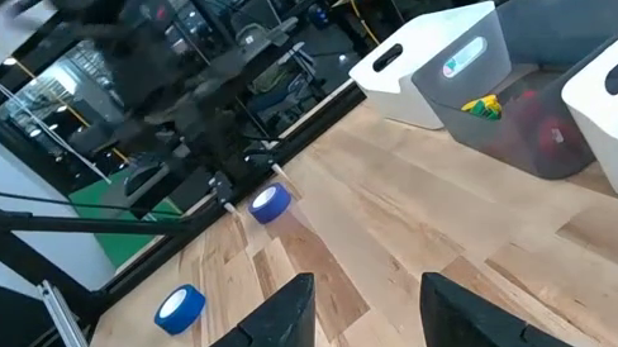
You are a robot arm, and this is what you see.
Who's farther from the camera here, the blue tape roll near column 181, row 307 or the grey bin near column 561, row 25? Reply in plain English.
My answer is the blue tape roll.

how wide would u say the blue tape roll near column 181, row 307 is
Reply in plain English.
Close to 5.9 centimetres.

